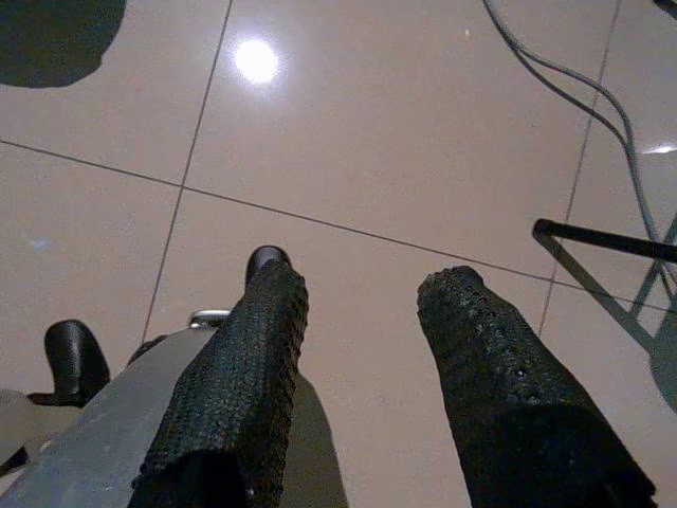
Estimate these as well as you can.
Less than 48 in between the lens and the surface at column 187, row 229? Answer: Yes
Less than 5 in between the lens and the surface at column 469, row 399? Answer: Yes
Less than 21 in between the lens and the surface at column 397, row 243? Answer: No
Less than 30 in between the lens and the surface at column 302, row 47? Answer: Yes
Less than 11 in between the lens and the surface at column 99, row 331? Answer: No
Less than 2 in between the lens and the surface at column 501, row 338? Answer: No
